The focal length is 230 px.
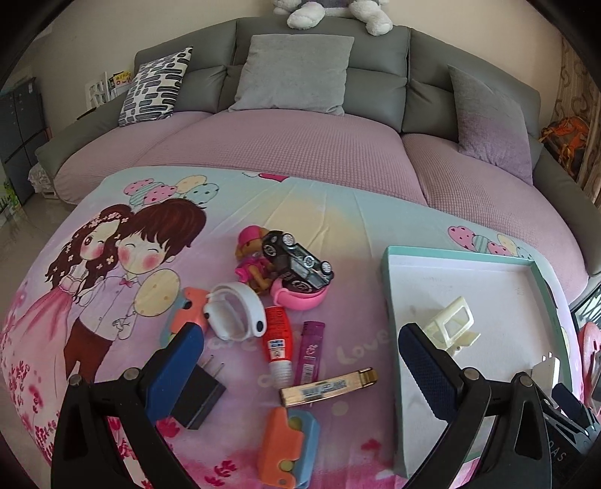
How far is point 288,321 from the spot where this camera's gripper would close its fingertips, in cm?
8.0

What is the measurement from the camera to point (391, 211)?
32.5 centimetres

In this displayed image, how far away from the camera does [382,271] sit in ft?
0.805

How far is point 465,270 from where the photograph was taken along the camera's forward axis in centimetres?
25.0

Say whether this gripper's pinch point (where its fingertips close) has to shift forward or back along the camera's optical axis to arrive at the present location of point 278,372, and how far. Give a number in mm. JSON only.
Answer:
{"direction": "forward", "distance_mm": 43}

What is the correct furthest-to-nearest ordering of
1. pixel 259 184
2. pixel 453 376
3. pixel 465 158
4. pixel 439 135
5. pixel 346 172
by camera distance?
pixel 439 135 > pixel 465 158 > pixel 346 172 > pixel 259 184 > pixel 453 376

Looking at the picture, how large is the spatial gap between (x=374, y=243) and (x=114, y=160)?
32.07 inches

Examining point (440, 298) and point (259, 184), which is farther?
point (259, 184)

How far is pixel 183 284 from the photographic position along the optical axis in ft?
0.773

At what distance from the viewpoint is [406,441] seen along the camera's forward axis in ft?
0.448

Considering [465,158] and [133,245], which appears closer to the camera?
[133,245]

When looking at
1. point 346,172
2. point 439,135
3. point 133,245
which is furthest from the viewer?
point 439,135

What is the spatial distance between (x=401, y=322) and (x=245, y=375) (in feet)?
0.519

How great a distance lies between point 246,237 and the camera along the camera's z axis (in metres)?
0.238

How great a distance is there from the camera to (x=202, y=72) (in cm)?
74.0

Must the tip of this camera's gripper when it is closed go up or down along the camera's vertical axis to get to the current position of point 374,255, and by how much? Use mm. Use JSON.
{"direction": "up", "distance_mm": 39}

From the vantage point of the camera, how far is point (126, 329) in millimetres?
192

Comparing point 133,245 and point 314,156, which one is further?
point 314,156

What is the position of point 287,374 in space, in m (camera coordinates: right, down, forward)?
(-0.009, 0.095, 0.174)

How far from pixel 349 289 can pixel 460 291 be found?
0.144 meters

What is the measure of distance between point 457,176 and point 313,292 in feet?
1.644

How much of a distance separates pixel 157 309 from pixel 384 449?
26.3cm

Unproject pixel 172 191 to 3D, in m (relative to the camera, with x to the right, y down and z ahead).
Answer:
(-0.218, -0.117, 0.342)

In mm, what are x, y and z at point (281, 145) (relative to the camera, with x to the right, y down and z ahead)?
(-41, -254, 470)

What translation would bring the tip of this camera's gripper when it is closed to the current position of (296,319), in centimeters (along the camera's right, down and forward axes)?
(-0.3, 2.3, 8.7)

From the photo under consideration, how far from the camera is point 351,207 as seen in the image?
323mm

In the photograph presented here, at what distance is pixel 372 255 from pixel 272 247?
133mm
